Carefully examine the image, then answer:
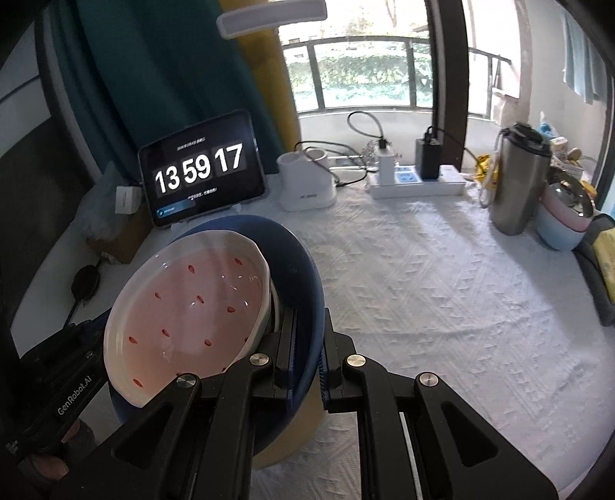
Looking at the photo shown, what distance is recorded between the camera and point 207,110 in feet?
1.262

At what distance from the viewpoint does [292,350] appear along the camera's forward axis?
0.087 metres

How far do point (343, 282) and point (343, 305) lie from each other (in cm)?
3.2

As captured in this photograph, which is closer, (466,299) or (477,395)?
(477,395)

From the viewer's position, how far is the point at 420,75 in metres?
1.323

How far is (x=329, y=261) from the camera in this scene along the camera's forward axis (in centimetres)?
31.4

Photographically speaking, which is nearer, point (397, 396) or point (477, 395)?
point (397, 396)

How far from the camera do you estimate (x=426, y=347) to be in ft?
0.684

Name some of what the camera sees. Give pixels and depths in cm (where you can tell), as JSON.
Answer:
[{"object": "white textured tablecloth", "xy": [442, 300], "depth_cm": 24.0}, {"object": "power strip", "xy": [417, 183], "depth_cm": 36.4}, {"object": "steel flask", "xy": [519, 181]}]

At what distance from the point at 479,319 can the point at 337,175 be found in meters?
0.359

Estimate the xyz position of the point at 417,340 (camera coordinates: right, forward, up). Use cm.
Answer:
(11.9, 21.6, -9.4)

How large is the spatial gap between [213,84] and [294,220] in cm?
29.9

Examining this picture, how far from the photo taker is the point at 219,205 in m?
0.424

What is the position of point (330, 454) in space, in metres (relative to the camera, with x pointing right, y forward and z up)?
(0.024, 0.154, -0.184)

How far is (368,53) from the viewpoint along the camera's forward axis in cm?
128.2

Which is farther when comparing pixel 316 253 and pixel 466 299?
pixel 316 253

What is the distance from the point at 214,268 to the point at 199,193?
0.313m

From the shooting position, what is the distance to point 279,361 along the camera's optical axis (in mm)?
78
